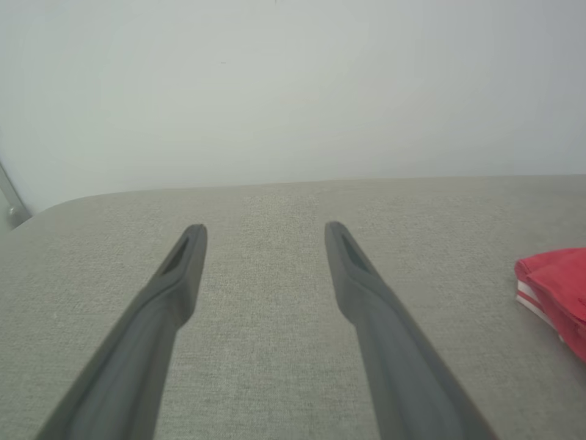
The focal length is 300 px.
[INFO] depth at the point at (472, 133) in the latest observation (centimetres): 60
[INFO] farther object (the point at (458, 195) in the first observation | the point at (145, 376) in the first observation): point at (458, 195) in the first observation
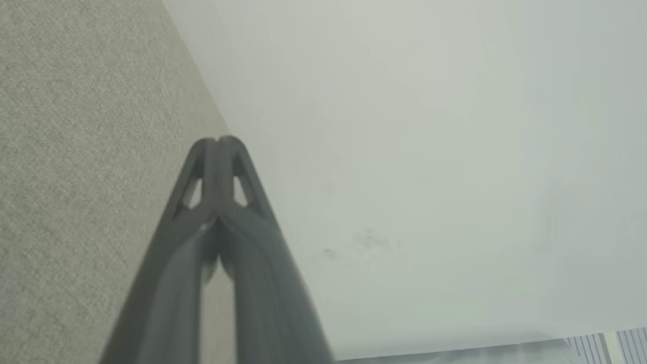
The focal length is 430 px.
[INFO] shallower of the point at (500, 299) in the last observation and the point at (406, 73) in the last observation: point at (406, 73) in the last observation
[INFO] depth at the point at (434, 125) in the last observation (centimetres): 77
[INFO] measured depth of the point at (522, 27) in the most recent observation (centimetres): 64
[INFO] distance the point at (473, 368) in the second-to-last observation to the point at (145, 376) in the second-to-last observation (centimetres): 21
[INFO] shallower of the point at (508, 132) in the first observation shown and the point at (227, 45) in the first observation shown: point at (227, 45) in the first observation shown
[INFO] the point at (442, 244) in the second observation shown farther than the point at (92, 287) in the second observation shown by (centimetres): 79
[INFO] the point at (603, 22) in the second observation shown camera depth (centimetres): 64
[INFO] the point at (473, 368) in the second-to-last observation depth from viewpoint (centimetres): 20
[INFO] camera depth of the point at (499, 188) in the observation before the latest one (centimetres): 41
